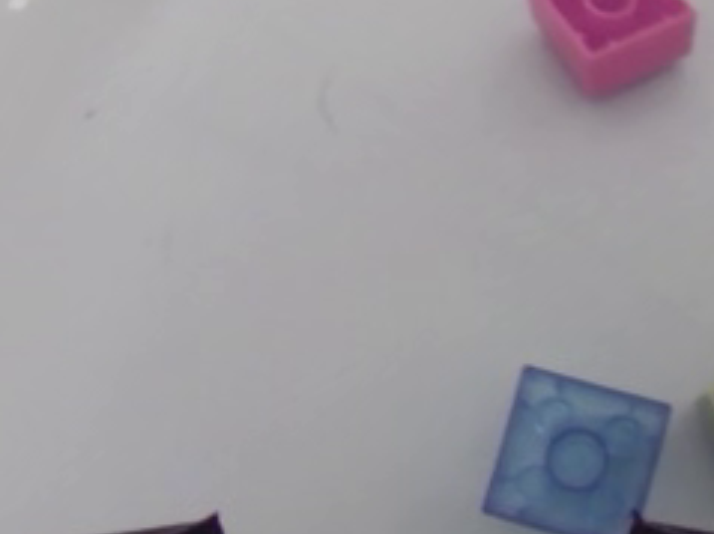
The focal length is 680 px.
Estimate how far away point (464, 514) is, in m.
0.158
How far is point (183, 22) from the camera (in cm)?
20.4
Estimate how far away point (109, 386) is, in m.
0.189
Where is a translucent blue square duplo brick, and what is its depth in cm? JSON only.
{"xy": [581, 451], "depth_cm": 13.1}
